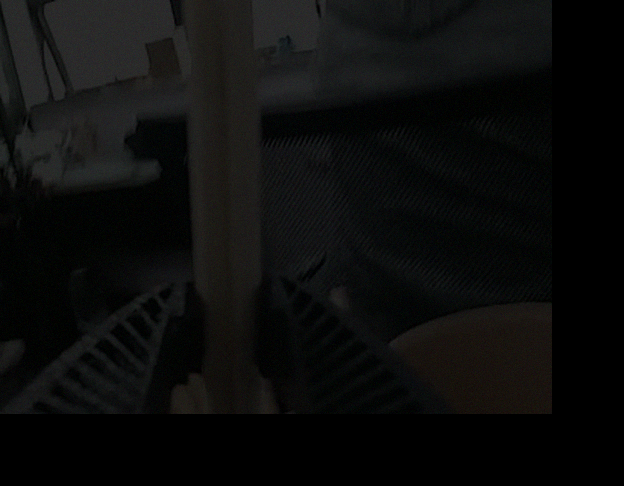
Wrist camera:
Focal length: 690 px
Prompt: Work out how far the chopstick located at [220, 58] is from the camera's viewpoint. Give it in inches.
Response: Close to 4.8 in.

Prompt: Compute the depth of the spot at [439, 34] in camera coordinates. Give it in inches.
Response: 29.2 in, roughly.

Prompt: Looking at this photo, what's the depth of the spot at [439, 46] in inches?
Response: 29.2 in or so.

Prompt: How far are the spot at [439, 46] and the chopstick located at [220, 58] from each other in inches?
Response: It comes to 26.1 in.

